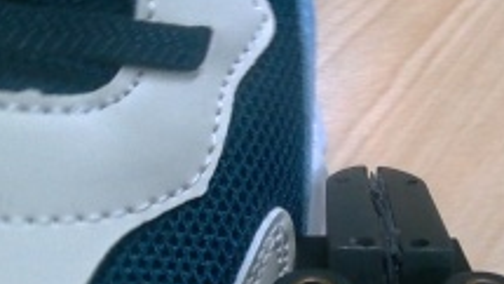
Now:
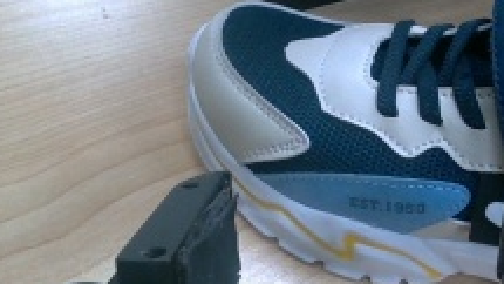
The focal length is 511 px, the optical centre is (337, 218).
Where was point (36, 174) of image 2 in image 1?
out of view
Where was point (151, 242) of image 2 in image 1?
on the gripper
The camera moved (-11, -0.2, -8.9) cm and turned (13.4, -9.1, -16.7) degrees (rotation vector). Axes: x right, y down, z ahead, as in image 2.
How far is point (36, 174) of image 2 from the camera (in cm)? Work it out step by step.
Same point in image 1: out of view, so can't triangulate
Depth by eye ≈ 18.1 cm
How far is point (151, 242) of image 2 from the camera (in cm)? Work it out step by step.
Same point in image 1: it moves with the camera, so can't triangulate
Depth by eye ≈ 7.6 cm
